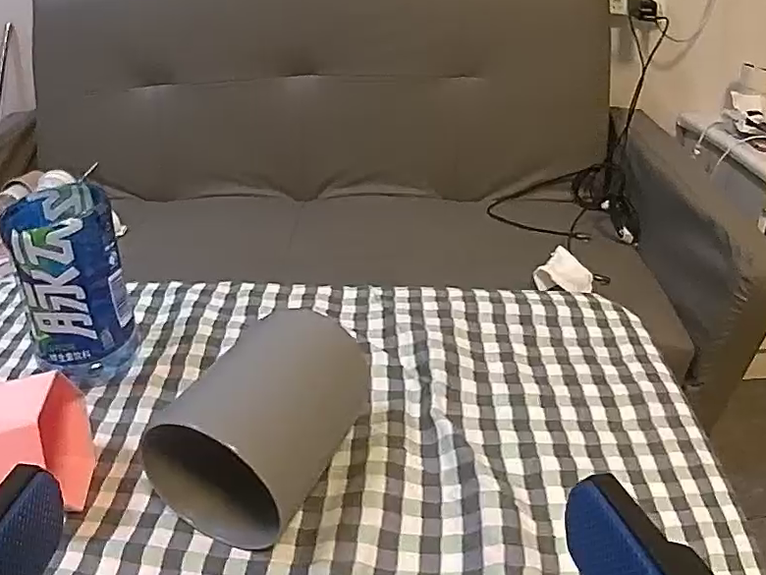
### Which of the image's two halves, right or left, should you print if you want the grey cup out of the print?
right

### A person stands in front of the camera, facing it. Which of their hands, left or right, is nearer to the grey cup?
right

